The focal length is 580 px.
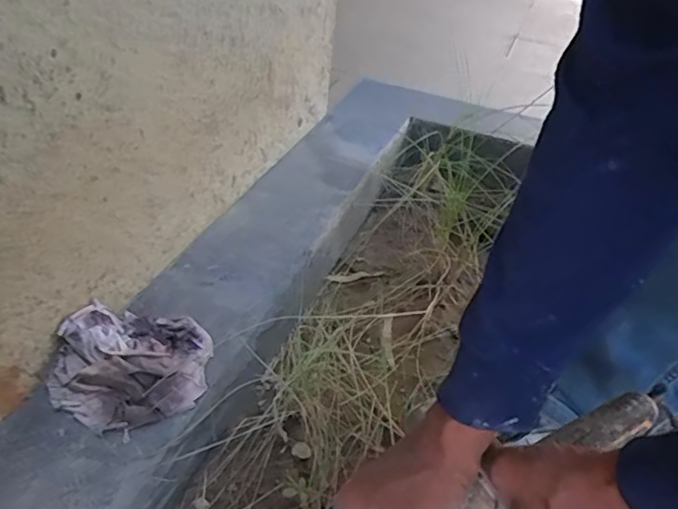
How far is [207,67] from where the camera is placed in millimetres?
680

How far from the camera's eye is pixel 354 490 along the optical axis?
0.38m

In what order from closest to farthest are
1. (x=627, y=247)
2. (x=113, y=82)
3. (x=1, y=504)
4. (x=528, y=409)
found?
(x=627, y=247)
(x=528, y=409)
(x=1, y=504)
(x=113, y=82)

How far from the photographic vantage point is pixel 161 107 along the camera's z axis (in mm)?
621

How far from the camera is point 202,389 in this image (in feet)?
1.89

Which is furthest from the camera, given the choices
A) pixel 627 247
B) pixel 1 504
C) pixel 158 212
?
pixel 158 212

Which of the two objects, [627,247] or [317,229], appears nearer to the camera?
[627,247]

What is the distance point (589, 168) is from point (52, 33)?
409 millimetres

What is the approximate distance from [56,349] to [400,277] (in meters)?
0.52

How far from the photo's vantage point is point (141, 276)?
0.68 metres

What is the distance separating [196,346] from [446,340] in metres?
0.36

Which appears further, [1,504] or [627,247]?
[1,504]

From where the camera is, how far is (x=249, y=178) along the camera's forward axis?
887 millimetres

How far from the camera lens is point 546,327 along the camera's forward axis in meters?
0.33

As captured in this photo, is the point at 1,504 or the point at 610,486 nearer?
the point at 610,486

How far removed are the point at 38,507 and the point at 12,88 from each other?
1.090ft

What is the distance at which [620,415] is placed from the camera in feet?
1.46

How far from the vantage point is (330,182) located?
0.95m

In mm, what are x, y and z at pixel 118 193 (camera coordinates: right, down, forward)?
(-227, -63, 593)

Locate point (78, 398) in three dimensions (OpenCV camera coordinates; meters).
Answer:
(-0.250, 0.137, 0.551)

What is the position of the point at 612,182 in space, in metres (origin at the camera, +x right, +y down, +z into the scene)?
(0.142, -0.038, 0.300)

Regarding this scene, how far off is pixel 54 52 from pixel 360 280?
1.836 ft

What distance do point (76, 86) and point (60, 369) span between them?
27.2 centimetres
